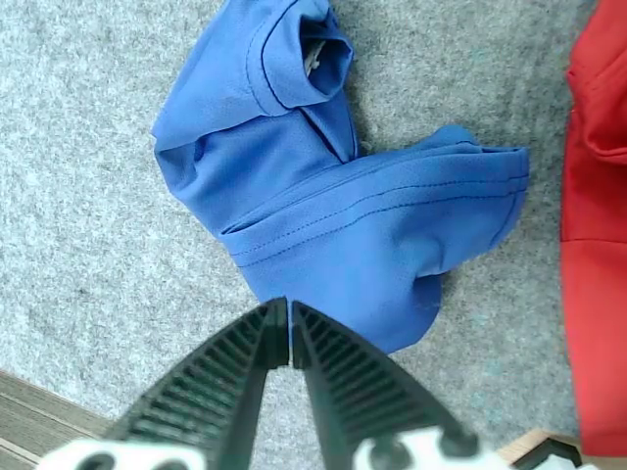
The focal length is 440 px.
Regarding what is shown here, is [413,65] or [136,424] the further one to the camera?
[413,65]

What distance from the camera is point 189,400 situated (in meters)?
0.089

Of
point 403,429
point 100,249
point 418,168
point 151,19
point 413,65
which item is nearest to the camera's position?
point 403,429

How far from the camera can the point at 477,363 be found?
8.77 inches

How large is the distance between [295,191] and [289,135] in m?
0.025

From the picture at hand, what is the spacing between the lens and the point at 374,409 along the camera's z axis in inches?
3.37

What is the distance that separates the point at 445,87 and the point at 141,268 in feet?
0.656

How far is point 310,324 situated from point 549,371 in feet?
0.498

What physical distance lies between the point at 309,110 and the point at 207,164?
0.177 ft

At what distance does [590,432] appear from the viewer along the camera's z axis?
0.677 feet

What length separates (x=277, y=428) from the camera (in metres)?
0.258

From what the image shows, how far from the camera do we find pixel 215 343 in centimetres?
10.8

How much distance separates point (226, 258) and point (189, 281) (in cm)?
2.9

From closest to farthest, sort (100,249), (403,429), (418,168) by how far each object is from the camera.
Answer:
1. (403,429)
2. (418,168)
3. (100,249)

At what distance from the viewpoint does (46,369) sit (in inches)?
11.76

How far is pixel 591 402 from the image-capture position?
0.204m

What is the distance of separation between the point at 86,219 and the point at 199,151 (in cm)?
11.4

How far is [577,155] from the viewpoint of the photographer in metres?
0.192

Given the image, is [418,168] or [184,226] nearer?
[418,168]

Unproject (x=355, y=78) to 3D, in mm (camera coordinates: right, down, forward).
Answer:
(22, -79, 224)

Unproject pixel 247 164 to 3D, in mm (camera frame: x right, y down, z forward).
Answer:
(-30, -34, 207)

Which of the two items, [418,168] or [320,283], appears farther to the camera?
[320,283]

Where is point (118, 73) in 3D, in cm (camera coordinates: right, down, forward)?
(-11.4, -9.5, 26.1)
